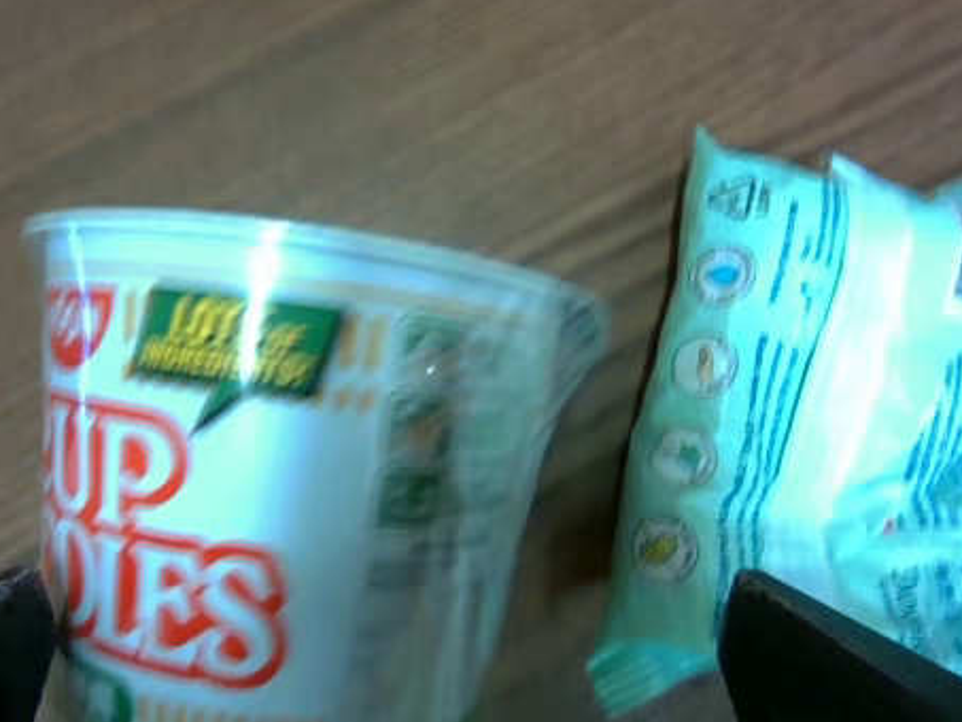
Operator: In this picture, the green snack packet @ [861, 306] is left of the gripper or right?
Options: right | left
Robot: right
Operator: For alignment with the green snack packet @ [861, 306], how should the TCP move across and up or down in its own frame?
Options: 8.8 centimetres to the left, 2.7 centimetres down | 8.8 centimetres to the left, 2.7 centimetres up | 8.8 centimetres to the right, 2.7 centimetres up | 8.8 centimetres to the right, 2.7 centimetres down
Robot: 8.8 centimetres to the right, 2.7 centimetres up
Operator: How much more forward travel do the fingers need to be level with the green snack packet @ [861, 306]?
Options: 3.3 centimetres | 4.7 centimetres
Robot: 4.7 centimetres
